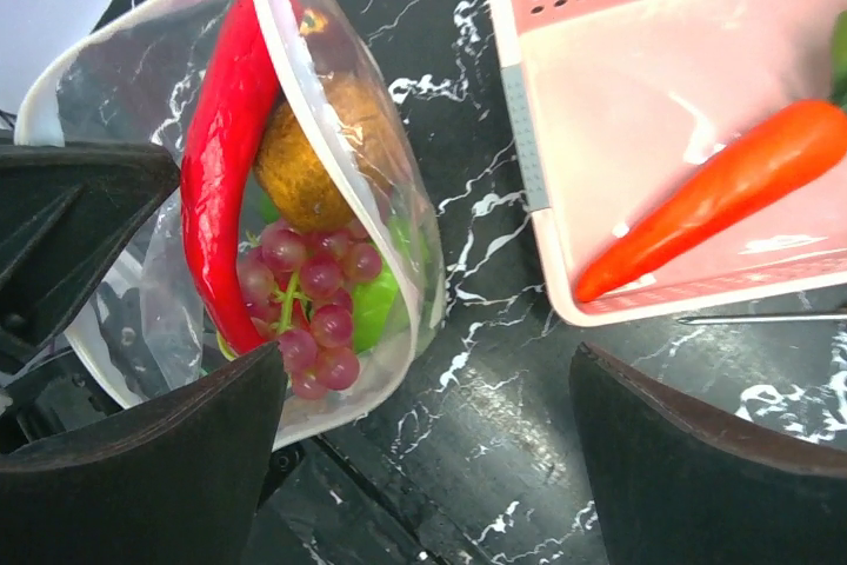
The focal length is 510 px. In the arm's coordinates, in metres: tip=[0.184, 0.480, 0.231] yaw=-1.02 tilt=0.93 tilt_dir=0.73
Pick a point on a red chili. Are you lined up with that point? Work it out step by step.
Red chili: pixel (239, 93)
Spot straight below the gripper: (496, 325)
Gap right in the image: about -0.069 m
Gap up in the image: about 0.088 m
Image right, in the arm's axes = (cos(yaw), sin(yaw)) = (cos(-1.02), sin(-1.02)) = (0.523, -0.852)
Image up, in the arm's axes = (-sin(yaw), cos(yaw)) = (0.852, 0.523)
Move = gap right * image right + gap up * image up = -0.069 * (0.523, -0.852) + 0.088 * (0.852, 0.523) = (0.039, 0.105) m
Target = tip + move = (0.184, 0.480) + (0.039, 0.105) = (0.223, 0.585) m
Length of the move = sqrt(0.039^2 + 0.105^2) = 0.112 m
Lined up (within 0.02 m)? 0.112 >= 0.02, so no
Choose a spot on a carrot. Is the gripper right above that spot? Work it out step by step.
Carrot: pixel (797, 144)
Spot straight below the gripper: (496, 325)
Gap right in the image: about 0.171 m
Gap up in the image: about 0.102 m
Image right, in the arm's axes = (cos(yaw), sin(yaw)) = (cos(-1.02), sin(-1.02)) = (0.523, -0.852)
Image up, in the arm's axes = (-sin(yaw), cos(yaw)) = (0.852, 0.523)
Move = gap right * image right + gap up * image up = 0.171 * (0.523, -0.852) + 0.102 * (0.852, 0.523) = (0.176, -0.092) m
Target = tip + move = (0.184, 0.480) + (0.176, -0.092) = (0.360, 0.388) m
Length of the move = sqrt(0.176^2 + (-0.092)^2) = 0.199 m
Lined up (within 0.02 m)? 0.199 >= 0.02, so no
